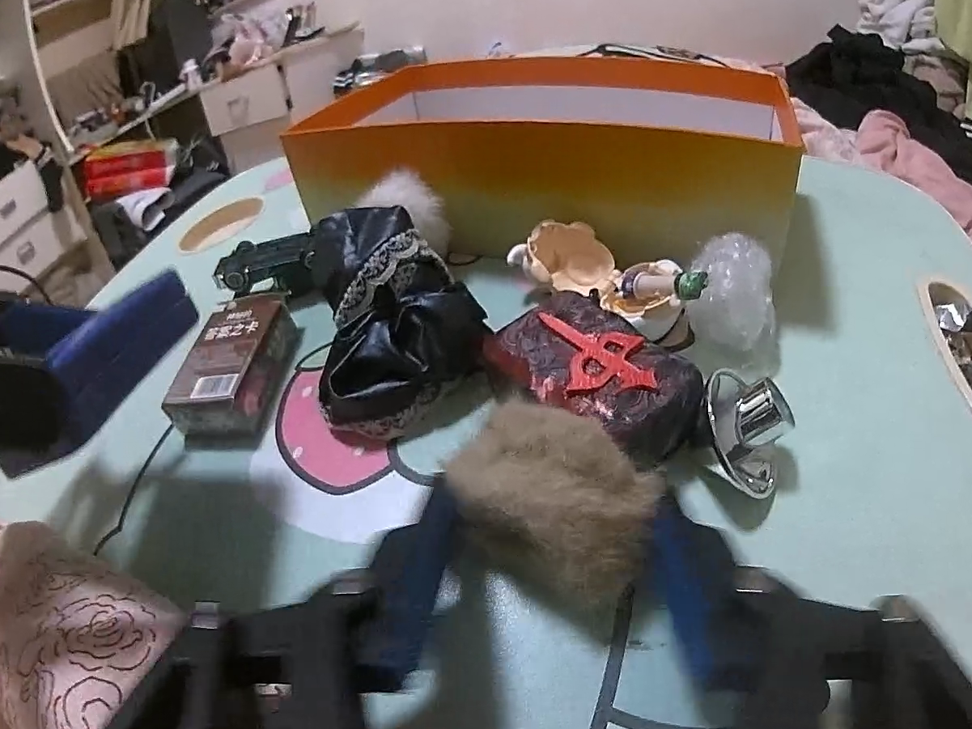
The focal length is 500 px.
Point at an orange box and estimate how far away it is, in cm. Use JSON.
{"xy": [669, 156], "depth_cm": 15.3}
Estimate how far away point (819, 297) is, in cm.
18.4
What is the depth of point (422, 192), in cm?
19.3
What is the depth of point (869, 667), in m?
0.059
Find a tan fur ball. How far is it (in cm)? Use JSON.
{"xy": [557, 502], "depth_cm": 9.7}
